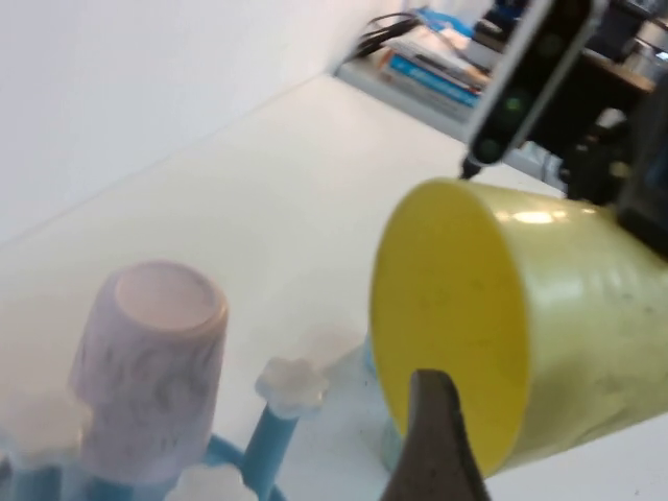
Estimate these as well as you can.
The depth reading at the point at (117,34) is 50 centimetres.
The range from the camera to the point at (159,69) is 57 centimetres.
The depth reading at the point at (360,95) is 103 centimetres.
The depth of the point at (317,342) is 53 centimetres.
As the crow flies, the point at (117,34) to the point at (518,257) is 44 centimetres.
